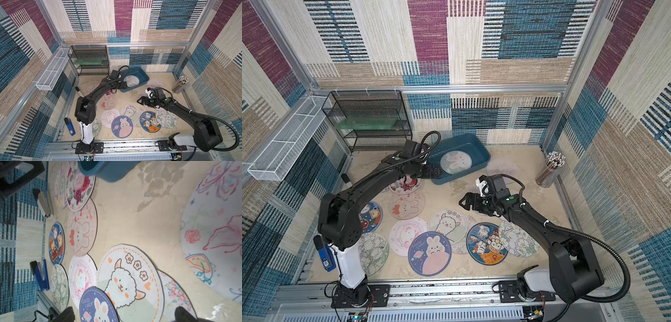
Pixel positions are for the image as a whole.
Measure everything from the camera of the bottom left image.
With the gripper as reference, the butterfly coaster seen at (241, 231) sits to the right.
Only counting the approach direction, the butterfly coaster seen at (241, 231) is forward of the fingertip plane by 0.07m.
